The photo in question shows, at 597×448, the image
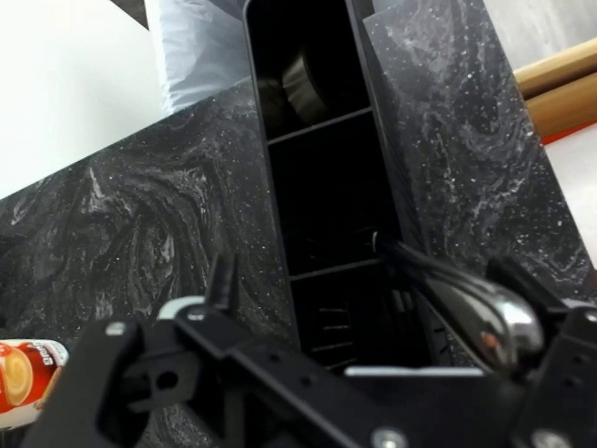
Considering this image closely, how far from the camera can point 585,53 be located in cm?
36.4

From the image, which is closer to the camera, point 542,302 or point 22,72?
point 542,302

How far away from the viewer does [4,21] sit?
70.5 cm

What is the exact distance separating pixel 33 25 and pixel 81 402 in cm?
87.8

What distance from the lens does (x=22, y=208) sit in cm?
48.5

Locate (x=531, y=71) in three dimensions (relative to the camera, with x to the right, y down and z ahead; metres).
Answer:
(0.186, -0.122, 0.376)

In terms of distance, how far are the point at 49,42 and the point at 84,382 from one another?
2.872ft

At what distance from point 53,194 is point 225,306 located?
0.42 meters

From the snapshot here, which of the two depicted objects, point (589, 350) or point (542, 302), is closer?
point (589, 350)

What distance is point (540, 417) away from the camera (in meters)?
0.07

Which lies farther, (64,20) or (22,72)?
(64,20)

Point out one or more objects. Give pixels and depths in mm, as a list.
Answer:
- butter knife [478, 315]: 145 mm

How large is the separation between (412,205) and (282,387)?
0.22 meters

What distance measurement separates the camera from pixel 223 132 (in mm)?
395

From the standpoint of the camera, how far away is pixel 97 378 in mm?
89

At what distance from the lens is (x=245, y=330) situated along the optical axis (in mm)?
106

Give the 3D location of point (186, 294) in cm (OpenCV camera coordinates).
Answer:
(-9.4, 5.9, 38.1)

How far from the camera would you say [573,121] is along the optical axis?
411 mm
